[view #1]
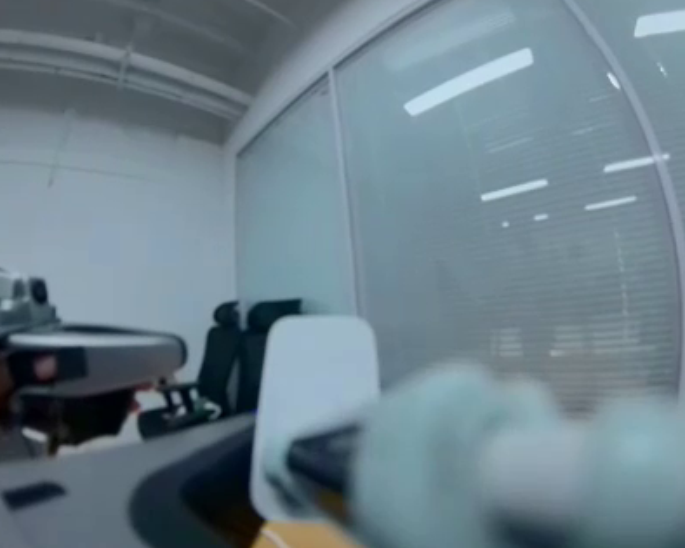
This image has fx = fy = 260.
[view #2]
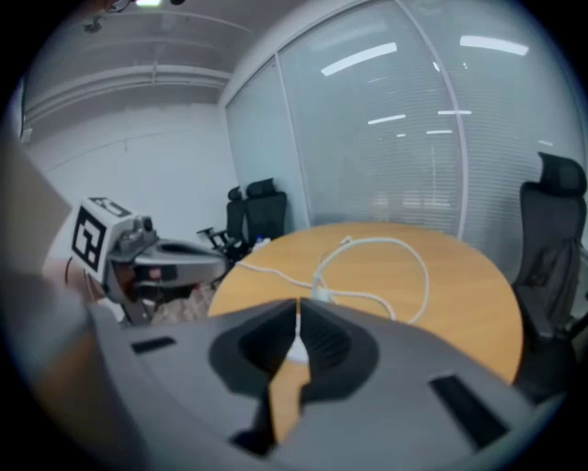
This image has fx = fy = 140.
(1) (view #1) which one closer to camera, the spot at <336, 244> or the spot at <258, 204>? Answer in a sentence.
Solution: Between the spot at <336, 244> and the spot at <258, 204>, the one closer to the camera is the spot at <336, 244>.
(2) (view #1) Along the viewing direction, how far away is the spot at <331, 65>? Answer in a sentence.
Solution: The distance from the camera to the spot at <331, 65> is 122 centimeters.
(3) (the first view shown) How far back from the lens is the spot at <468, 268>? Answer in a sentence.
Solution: The spot at <468, 268> lies at roughly 80 centimeters from the camera.
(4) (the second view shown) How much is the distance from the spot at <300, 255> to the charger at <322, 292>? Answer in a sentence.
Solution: Measured in 3D, the distance from the spot at <300, 255> to the charger at <322, 292> is 33 centimeters.
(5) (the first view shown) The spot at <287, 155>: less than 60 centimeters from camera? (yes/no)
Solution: no
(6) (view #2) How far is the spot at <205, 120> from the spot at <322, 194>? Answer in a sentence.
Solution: As the crow flies, the spot at <205, 120> to the spot at <322, 194> is 195 centimeters.
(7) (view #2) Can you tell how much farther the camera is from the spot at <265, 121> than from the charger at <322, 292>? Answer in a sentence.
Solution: The spot at <265, 121> is more remote from the camera than the charger at <322, 292> by 87 centimeters.
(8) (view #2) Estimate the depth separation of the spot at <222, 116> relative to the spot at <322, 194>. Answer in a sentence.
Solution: The extra depth of the spot at <222, 116> over the spot at <322, 194> is 44 centimeters.
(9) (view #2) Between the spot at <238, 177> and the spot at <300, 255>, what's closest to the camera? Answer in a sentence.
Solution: The spot at <238, 177> and the spot at <300, 255> differ in depth, and the closer of them is the spot at <300, 255>.
